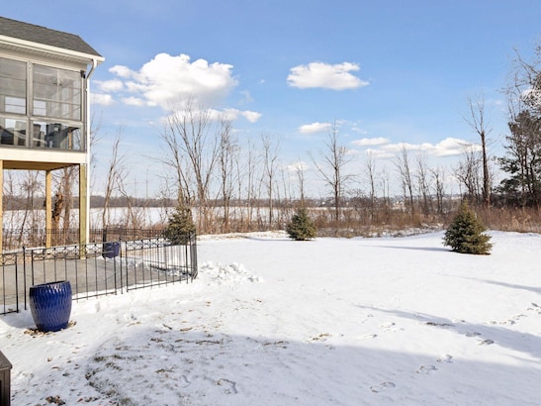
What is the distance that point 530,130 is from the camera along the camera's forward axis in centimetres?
2214

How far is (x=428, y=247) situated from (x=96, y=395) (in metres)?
14.5

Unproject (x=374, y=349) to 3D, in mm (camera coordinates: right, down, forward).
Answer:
(1351, 1895, 4697)

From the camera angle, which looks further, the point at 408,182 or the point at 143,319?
the point at 408,182

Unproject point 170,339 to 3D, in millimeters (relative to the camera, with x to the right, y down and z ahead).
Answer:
(-1381, 1889, 5135)

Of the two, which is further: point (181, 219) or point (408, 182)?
point (408, 182)

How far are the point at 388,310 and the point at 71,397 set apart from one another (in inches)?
194

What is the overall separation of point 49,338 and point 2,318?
1.31m

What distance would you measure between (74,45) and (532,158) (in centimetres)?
3188

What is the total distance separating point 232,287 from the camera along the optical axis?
833cm

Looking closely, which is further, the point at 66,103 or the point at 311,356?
the point at 66,103

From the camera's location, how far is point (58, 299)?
5.61m

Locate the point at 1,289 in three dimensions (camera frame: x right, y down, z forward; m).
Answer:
(-5.52, 1.78, 7.75)

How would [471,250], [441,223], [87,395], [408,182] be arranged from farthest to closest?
[408,182]
[441,223]
[471,250]
[87,395]

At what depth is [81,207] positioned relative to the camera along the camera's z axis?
11411 mm

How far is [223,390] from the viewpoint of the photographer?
143 inches

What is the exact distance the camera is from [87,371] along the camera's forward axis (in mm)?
4172

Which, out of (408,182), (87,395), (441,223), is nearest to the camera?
(87,395)

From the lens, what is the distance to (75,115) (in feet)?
38.6

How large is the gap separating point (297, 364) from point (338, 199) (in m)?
23.3

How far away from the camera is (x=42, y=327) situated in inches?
220

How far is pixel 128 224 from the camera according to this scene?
2264 centimetres

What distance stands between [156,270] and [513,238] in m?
16.1
